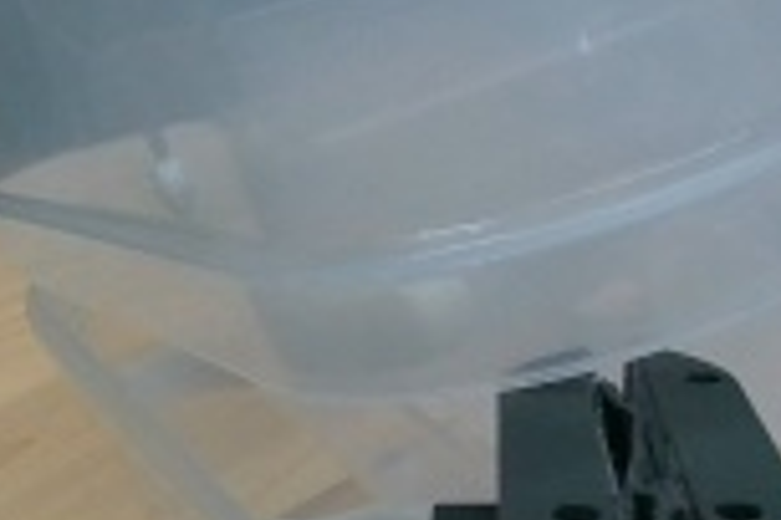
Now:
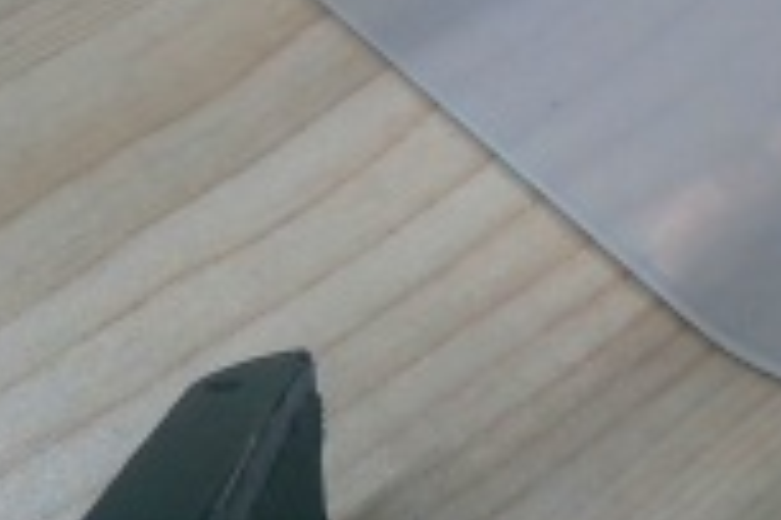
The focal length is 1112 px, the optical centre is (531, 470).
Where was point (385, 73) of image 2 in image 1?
out of view
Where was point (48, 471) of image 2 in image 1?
out of view
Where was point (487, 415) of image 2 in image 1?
out of view
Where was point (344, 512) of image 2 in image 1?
out of view
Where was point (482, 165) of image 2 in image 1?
out of view
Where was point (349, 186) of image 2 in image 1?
out of view
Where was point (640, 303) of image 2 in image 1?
out of view
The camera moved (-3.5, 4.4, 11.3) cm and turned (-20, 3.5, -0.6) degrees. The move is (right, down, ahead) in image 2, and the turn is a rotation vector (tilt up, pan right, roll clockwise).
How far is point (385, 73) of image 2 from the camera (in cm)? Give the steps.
In image 1: out of view, so can't triangulate
Depth ≈ 13.7 cm
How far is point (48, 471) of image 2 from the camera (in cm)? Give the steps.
In image 1: out of view, so can't triangulate
Depth ≈ 11.3 cm
